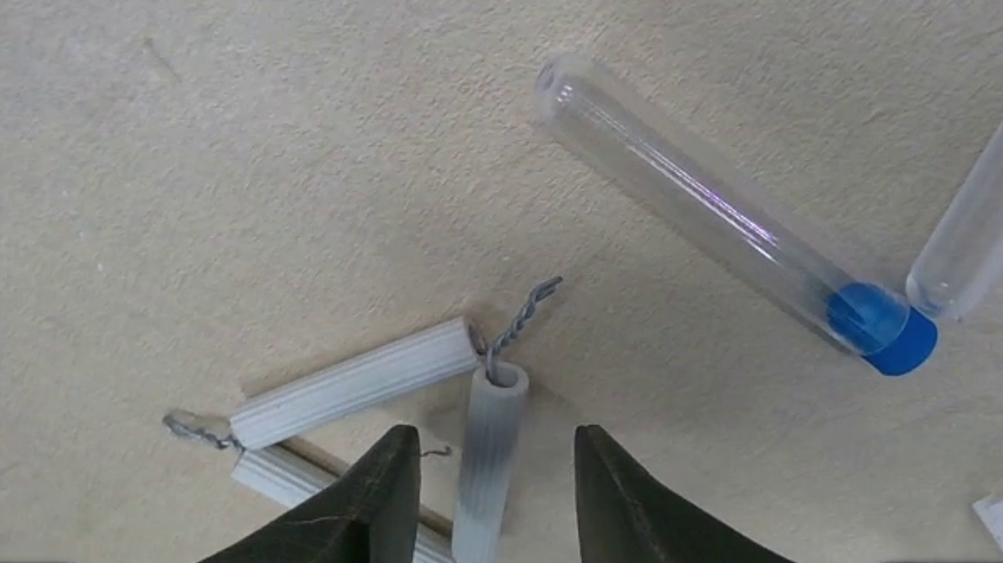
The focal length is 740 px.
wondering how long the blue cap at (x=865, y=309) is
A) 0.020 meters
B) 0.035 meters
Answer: A)
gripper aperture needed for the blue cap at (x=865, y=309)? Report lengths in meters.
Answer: 0.012 meters
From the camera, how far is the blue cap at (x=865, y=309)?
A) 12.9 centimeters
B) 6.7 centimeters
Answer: A)
